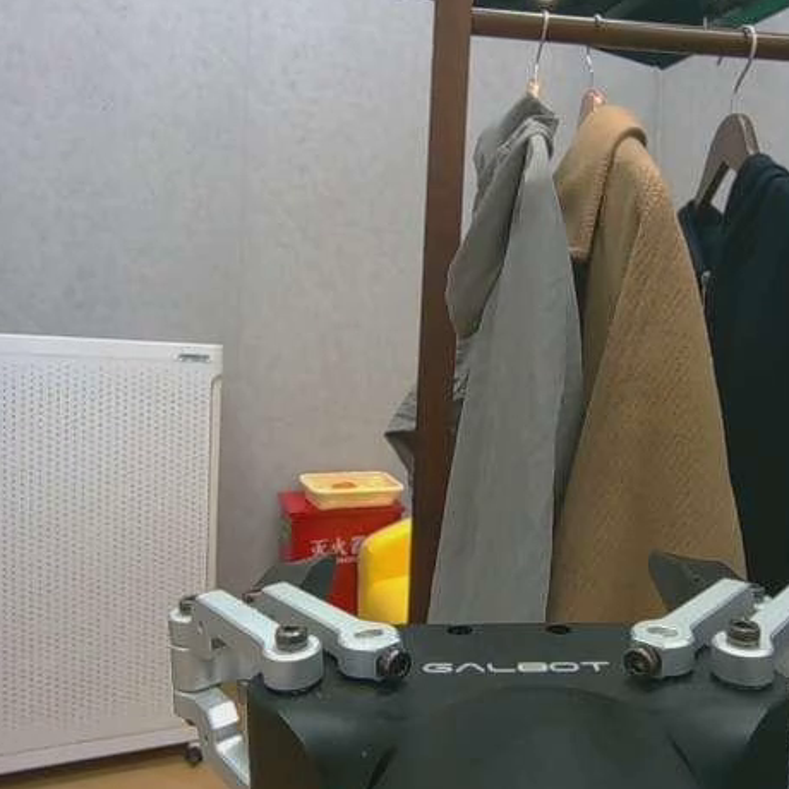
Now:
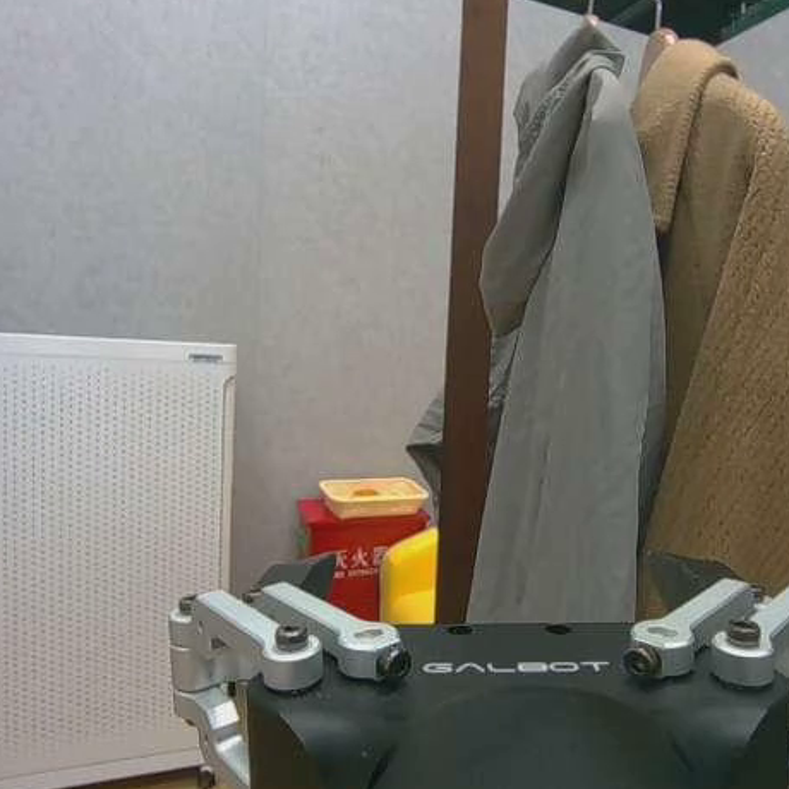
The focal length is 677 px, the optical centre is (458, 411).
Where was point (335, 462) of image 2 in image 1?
[314, 455]
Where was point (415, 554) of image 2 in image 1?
[391, 543]
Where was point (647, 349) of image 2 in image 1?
[562, 352]
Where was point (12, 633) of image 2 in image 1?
[11, 617]
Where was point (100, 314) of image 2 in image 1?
[89, 316]
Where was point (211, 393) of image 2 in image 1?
[199, 391]
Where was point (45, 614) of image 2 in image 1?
[42, 599]
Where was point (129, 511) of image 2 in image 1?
[121, 502]
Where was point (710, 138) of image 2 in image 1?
[618, 189]
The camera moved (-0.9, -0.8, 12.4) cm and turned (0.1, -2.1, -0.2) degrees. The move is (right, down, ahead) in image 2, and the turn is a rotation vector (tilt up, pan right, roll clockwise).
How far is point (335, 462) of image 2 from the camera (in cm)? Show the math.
Match in image 1: (314, 455)
Lens distortion: small
Without the rotation = (314, 455) rotated by (-0.1, 2.1, 0.2) degrees = (340, 455)
Disparity in y = 455 - 462 = -7 px, too small to triangulate
Estimated depth ~ 204.9 cm
